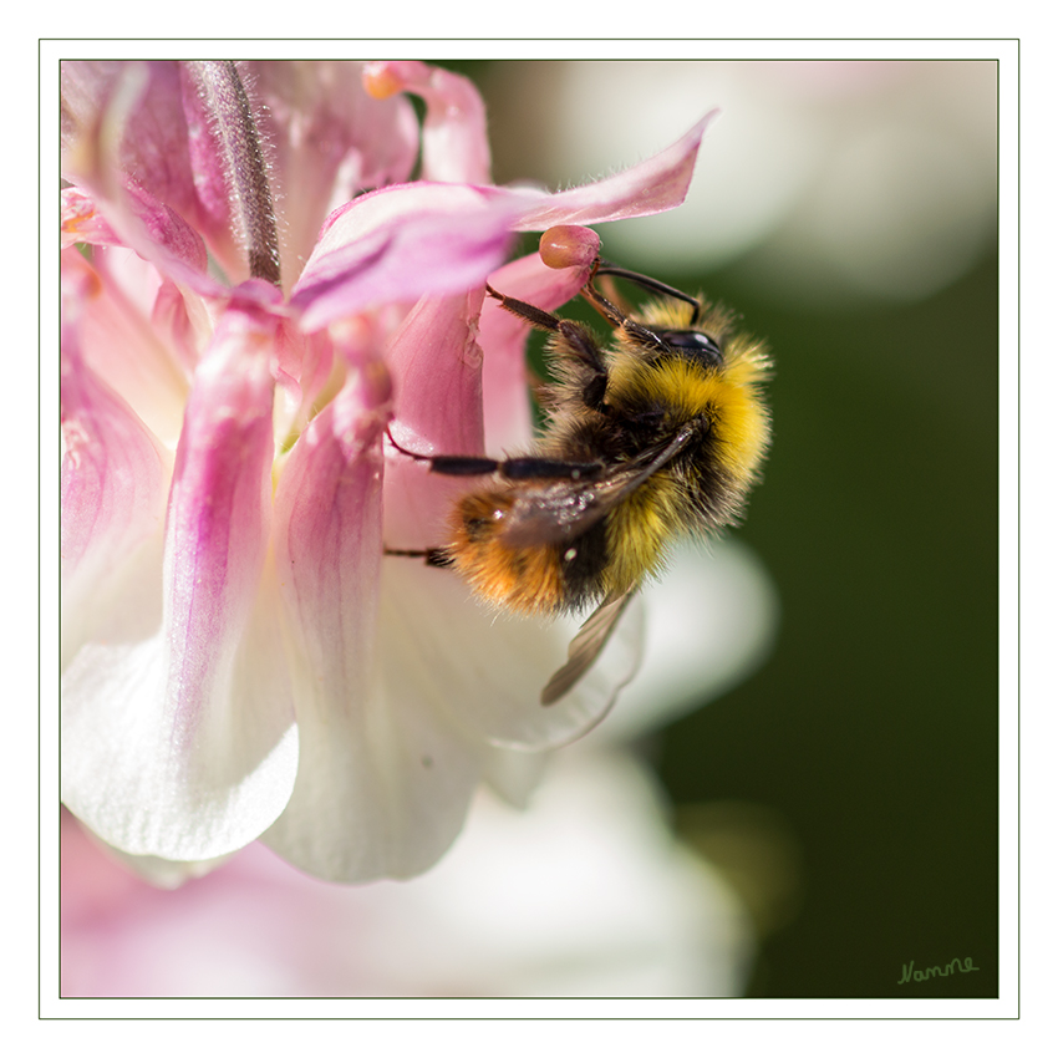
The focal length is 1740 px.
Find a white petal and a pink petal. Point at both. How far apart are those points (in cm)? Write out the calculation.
White petal: at (171, 767), depth ~ 5.9 cm
Pink petal: at (208, 649), depth ~ 5.8 cm
Gap across the image ~ 0.4 cm
Depth gap = 5.9 - 5.8 = 0.1 cm
Total distance = sqrt(gap across the image**2 + depth gap**2) = sqrt(0.4**2 + 0.1**2) = 0.4 cm
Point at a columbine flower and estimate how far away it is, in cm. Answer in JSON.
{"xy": [293, 461], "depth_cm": 5.9}
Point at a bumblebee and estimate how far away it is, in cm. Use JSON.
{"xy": [614, 461], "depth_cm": 6.6}
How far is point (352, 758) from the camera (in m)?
0.065
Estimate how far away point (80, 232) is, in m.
0.058
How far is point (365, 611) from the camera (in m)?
0.061
